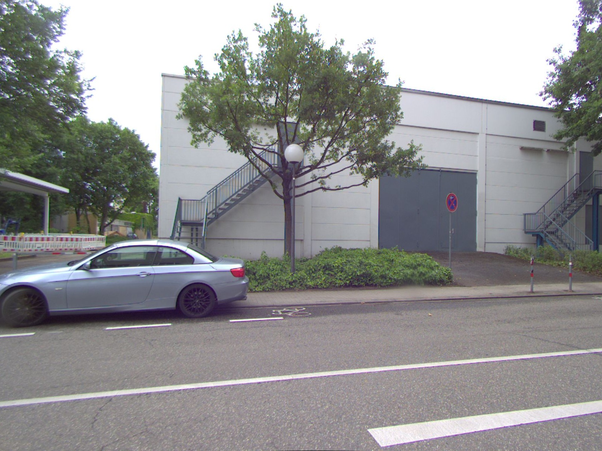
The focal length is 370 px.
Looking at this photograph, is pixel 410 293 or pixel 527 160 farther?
pixel 527 160

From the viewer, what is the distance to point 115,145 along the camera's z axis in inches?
1642

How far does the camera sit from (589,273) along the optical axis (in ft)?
43.4

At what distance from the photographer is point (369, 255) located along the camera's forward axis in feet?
38.5

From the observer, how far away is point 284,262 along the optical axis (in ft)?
38.6

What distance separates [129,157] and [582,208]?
1646 inches

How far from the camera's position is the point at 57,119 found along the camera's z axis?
14087 millimetres

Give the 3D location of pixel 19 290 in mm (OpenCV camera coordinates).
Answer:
(-4586, 1023, 6274)

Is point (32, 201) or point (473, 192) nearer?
point (473, 192)

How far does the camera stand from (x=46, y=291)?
252 inches

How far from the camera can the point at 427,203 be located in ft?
62.6

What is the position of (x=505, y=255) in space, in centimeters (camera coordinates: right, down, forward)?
(959, 133, 1693)

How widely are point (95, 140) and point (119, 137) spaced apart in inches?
109

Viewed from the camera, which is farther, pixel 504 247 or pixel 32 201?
pixel 32 201

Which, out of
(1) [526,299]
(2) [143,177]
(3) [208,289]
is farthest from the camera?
(2) [143,177]

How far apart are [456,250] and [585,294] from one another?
8.16 m

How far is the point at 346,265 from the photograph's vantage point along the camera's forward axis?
10.8 metres

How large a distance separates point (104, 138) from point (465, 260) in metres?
38.9

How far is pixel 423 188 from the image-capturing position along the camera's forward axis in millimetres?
19051

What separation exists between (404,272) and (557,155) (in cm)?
1645

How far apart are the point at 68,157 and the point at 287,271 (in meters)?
35.3

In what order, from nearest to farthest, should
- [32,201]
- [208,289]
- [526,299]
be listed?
[208,289]
[526,299]
[32,201]

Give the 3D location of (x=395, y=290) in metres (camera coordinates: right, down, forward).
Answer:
(2.54, 1.68, 9.83)
